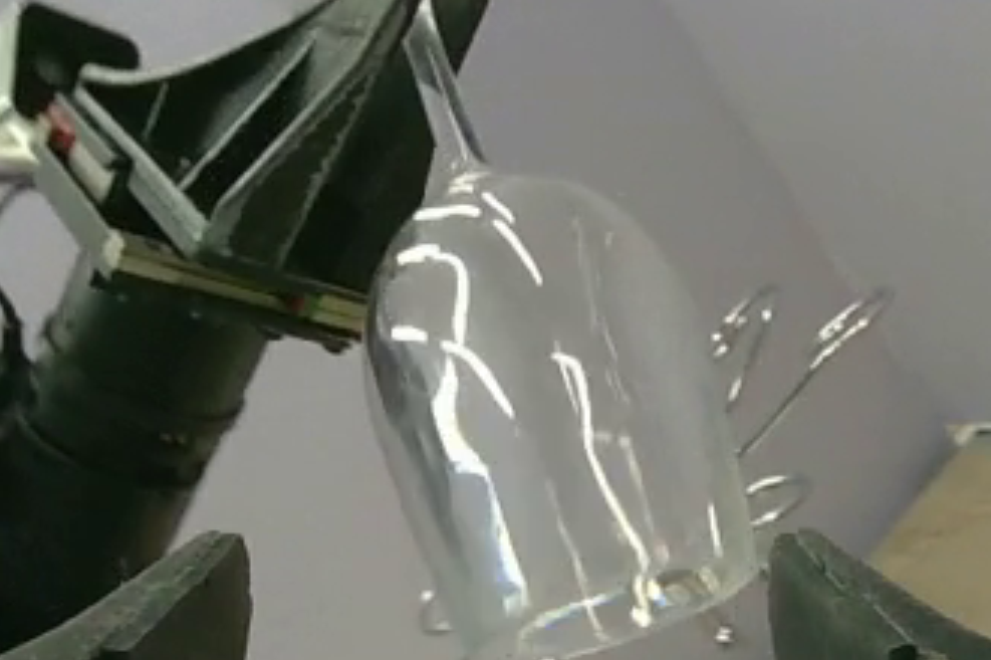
Query: Say whether the arm needs to shift left or right to align with the stem at (x=426, y=52).
Result: Left.
Query: How far ahead of the fingertips, in the direction they point, is the stem at (x=426, y=52)? Roughly is fine.
Result: 15 centimeters.
